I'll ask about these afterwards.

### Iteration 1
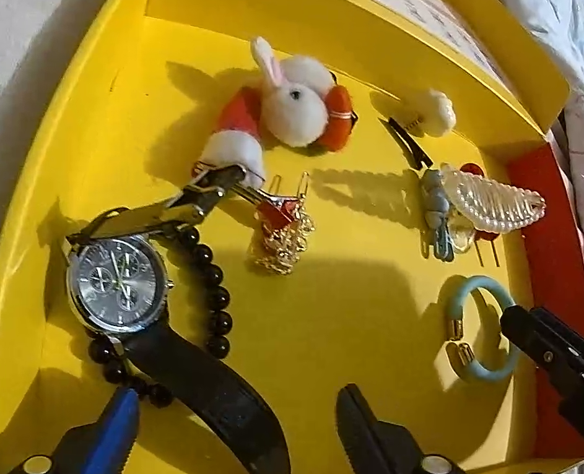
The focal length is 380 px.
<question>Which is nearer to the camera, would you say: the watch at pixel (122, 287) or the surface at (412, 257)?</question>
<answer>the watch at pixel (122, 287)</answer>
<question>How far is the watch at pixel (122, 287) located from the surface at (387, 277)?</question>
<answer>5.0in</answer>
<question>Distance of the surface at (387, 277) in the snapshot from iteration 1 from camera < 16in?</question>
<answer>yep</answer>
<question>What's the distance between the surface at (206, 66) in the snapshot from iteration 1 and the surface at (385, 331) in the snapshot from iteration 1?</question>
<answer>6.6in</answer>

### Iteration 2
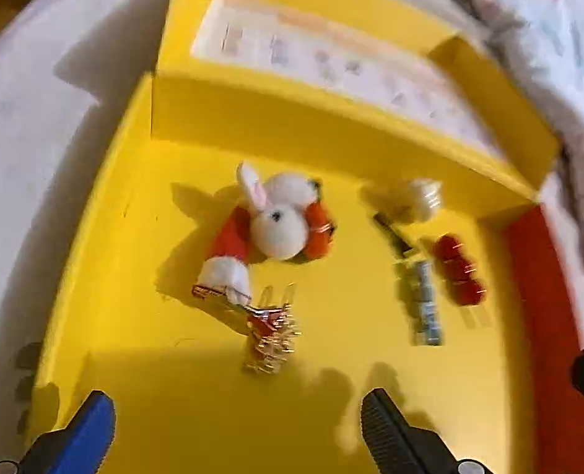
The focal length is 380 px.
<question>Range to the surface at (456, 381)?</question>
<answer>8.7in</answer>

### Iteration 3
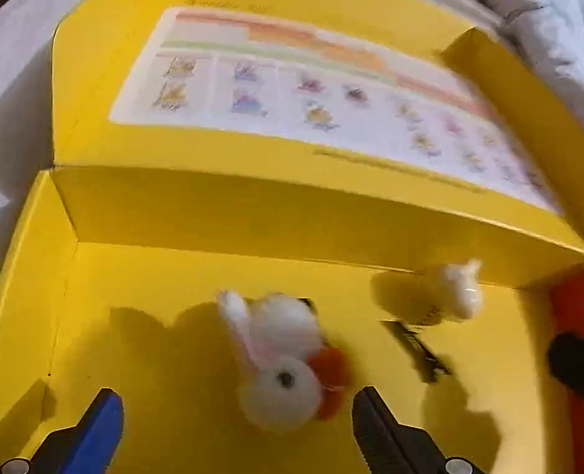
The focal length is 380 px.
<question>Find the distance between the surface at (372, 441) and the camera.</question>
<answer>3.5in</answer>
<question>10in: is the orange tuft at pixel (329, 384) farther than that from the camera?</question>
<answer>nope</answer>
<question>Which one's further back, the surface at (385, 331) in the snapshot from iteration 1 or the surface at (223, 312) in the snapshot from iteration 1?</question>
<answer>the surface at (385, 331) in the snapshot from iteration 1</answer>

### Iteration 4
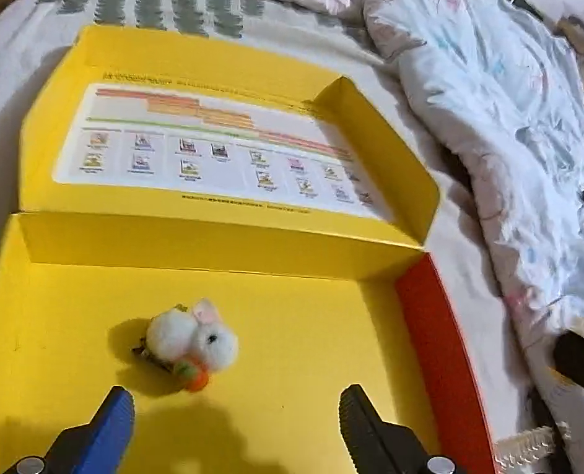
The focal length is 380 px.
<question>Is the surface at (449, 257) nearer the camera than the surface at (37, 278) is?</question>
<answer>nope</answer>
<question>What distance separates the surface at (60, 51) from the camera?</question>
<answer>14.3in</answer>
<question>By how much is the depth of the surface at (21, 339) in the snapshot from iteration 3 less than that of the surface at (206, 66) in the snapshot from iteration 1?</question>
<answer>3.3in</answer>
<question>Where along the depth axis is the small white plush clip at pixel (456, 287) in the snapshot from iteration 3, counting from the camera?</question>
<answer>6.9in</answer>
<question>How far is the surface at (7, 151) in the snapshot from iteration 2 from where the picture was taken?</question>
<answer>7.7in</answer>
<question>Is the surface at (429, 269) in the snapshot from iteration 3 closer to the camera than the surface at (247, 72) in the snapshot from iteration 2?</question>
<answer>yep</answer>
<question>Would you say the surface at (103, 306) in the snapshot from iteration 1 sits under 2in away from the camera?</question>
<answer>nope</answer>
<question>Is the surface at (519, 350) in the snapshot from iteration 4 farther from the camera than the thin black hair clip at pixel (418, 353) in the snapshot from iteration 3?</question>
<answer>yep</answer>
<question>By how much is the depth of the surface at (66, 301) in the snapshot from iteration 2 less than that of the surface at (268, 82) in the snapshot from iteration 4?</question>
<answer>12.6in</answer>
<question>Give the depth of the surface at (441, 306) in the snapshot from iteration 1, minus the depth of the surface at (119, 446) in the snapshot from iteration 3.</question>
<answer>3.0in</answer>
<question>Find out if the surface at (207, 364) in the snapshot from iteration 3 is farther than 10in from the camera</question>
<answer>nope</answer>
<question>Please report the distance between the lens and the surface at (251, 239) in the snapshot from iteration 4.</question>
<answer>10.7in</answer>
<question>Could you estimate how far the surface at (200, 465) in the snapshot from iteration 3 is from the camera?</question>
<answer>5.2in</answer>
